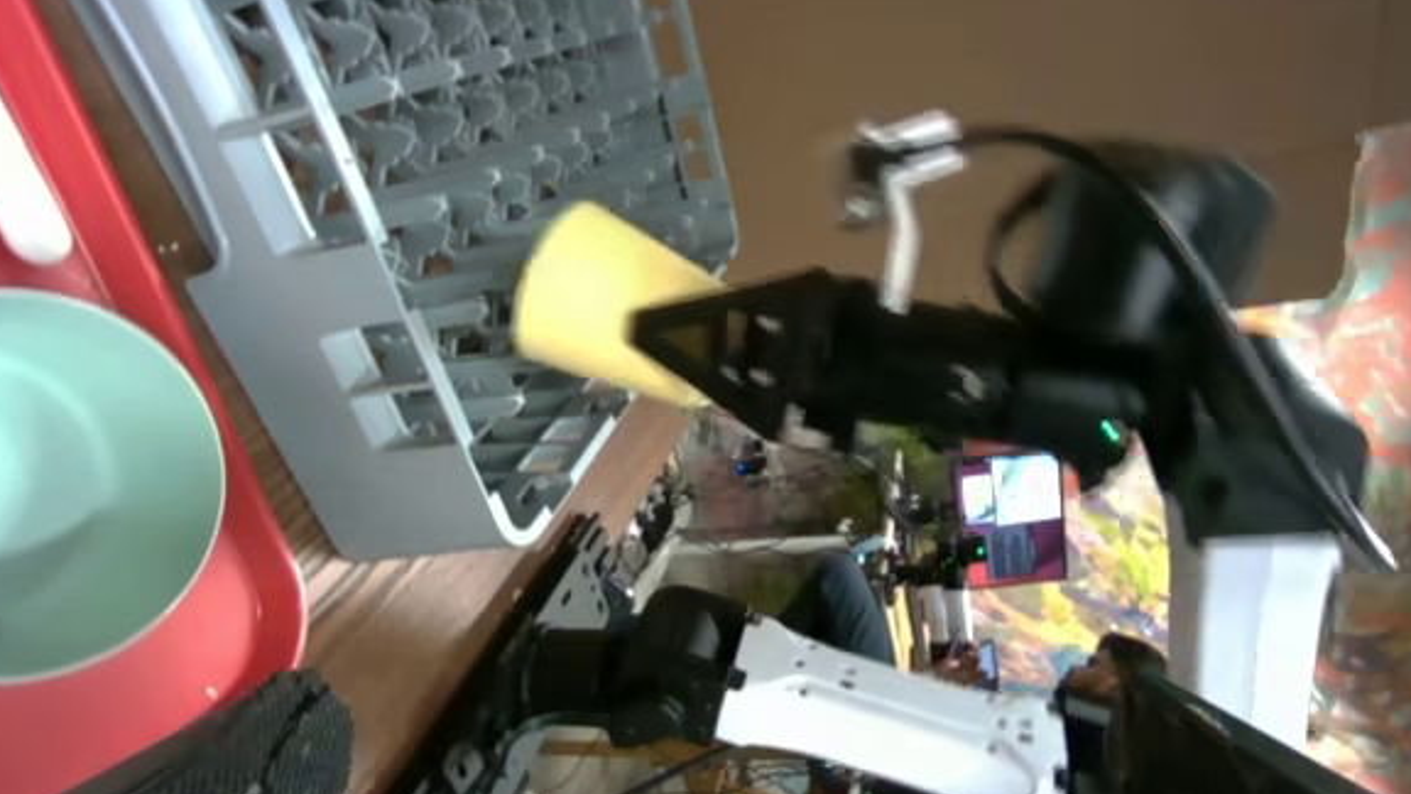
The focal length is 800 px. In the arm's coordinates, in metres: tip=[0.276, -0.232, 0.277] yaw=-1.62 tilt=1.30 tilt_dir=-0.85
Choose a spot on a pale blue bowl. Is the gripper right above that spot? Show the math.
Pale blue bowl: pixel (82, 442)
Going straight down, the gripper lands: left of the image
Offset right in the image ≈ 0.077 m
Offset up in the image ≈ 0.077 m
Image right, in the arm's axes = (cos(yaw), sin(yaw)) = (cos(-1.62), sin(-1.62)) = (-0.049, -0.999)
Image up, in the arm's axes = (-sin(yaw), cos(yaw)) = (0.999, -0.049)
Move = offset right · image right + offset up · image up = 0.077 · (-0.049, -0.999) + 0.077 · (0.999, -0.049) = (0.073, -0.081) m
New position = tip + move = (0.276, -0.232) + (0.073, -0.081) = (0.349, -0.313) m
Length of the move = √(0.073² + (-0.081)²) = 0.109 m
Lined up (within 0.02 m)? 0.109 ≥ 0.02, so no
